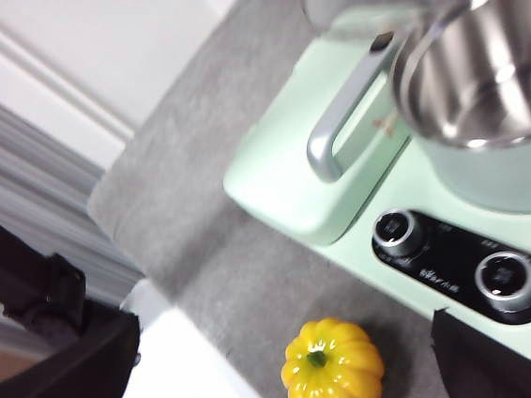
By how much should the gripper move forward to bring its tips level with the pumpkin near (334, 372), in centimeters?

The pumpkin near (334, 372) lies ahead of the gripper tips, along the gripper axis, by 15.2 cm.

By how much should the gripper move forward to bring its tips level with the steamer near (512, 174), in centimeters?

The steamer near (512, 174) lies ahead of the gripper tips, along the gripper axis, by 13.9 cm.

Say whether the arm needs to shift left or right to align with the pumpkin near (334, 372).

In this image, the pumpkin near (334, 372) sits on the gripper's right.

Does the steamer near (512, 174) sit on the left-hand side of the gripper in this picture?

no

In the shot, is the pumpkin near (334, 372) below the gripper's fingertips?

Yes.

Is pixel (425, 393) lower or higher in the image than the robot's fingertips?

Pixel (425, 393) is lower in the image.

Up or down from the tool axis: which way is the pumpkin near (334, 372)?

In gripper coordinates, the vertical direction toward the pumpkin near (334, 372) is down.

